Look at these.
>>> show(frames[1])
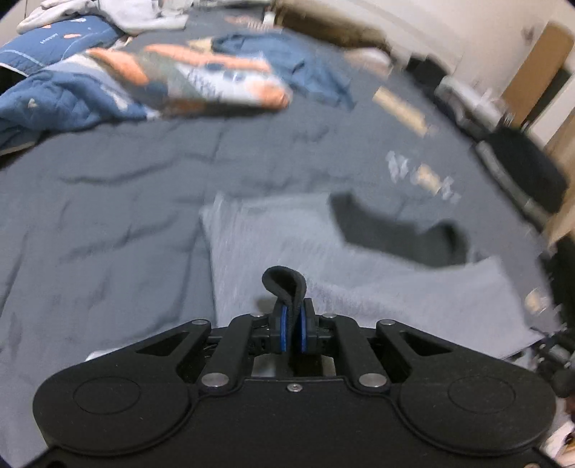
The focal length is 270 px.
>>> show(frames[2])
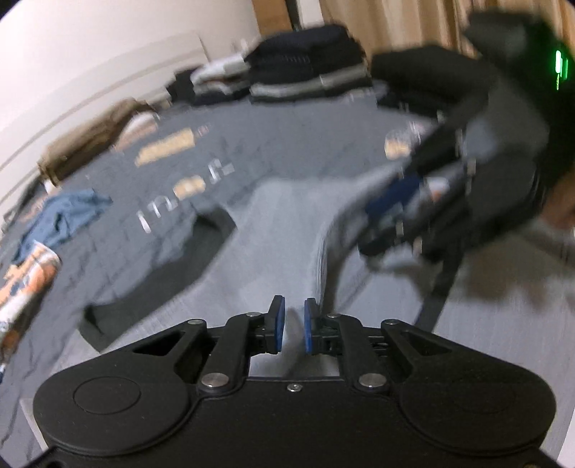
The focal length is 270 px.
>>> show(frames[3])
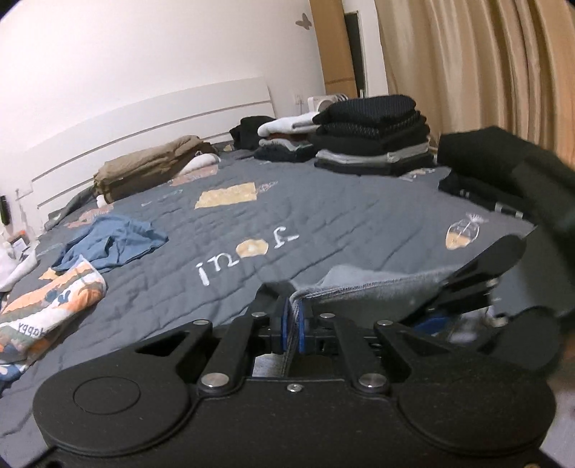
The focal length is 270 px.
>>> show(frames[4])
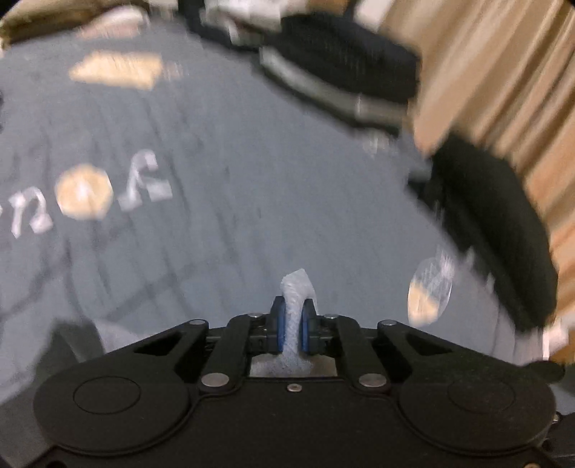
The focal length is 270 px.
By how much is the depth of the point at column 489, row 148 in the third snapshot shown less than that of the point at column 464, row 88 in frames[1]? 43.5 cm
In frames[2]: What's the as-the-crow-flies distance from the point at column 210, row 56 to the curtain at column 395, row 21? approximately 126.9 cm
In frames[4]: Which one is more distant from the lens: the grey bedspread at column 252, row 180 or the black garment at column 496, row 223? the black garment
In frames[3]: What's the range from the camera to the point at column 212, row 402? approximately 5.1 cm
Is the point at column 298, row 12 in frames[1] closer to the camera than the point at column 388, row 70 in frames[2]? no
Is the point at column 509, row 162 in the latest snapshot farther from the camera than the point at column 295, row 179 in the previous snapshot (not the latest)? no
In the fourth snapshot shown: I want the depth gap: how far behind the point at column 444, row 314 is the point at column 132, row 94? approximately 6.5 cm
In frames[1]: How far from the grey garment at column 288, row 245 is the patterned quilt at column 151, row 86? approximately 25.7 cm
